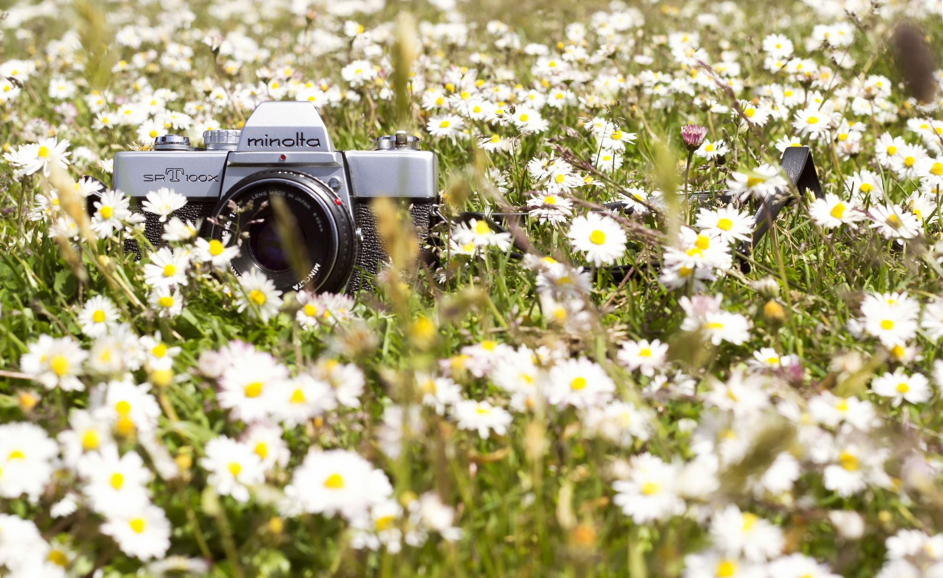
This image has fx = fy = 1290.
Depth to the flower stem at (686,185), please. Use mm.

549 mm.

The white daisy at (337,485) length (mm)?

33 mm.

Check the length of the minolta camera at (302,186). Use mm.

137 mm.

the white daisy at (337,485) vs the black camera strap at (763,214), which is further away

The black camera strap.

